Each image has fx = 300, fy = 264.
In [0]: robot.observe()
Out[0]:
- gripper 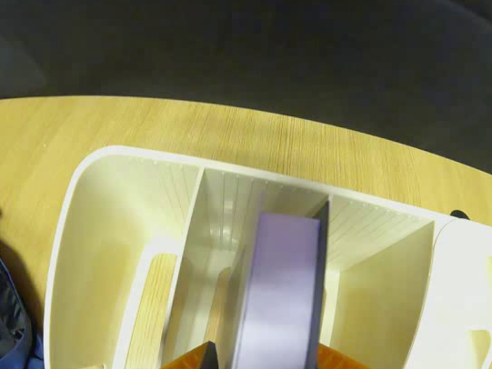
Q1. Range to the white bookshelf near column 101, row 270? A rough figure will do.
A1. around 234 mm

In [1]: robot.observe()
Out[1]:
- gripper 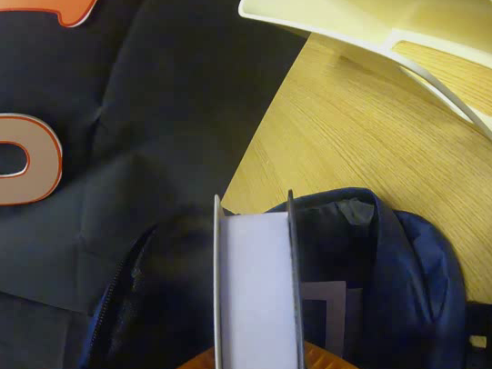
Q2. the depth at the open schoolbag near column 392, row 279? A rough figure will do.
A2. around 178 mm

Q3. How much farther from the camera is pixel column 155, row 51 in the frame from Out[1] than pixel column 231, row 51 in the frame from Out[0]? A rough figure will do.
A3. 120 mm

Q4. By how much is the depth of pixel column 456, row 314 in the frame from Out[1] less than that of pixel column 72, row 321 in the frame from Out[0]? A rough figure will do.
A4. 51 mm

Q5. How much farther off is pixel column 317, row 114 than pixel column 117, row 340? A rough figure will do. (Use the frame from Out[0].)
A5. around 150 mm

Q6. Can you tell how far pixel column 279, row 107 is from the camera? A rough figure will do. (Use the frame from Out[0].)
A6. around 414 mm

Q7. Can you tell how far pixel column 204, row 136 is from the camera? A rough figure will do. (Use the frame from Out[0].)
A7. around 411 mm

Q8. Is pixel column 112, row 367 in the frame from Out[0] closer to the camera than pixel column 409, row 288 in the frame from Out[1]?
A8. no

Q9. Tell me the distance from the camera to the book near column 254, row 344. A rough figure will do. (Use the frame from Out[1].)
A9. around 101 mm

